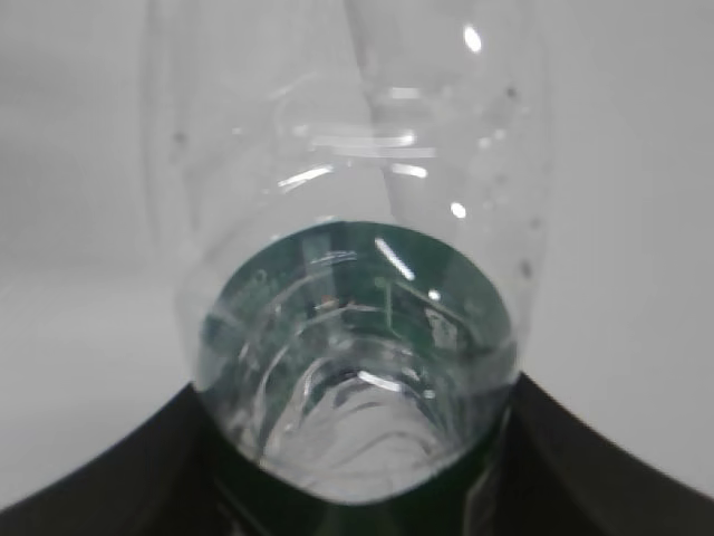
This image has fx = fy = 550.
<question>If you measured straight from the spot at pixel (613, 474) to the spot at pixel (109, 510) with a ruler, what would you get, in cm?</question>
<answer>Approx. 6.2 cm.</answer>
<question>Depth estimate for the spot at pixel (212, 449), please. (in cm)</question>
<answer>Approx. 8.8 cm.</answer>
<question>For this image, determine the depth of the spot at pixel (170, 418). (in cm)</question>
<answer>Approx. 8.6 cm.</answer>
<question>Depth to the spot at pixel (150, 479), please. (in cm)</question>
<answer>Approx. 7.1 cm.</answer>
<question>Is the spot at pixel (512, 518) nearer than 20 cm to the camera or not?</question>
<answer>Yes.</answer>
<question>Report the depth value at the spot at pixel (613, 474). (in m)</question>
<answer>Approx. 0.071 m.</answer>
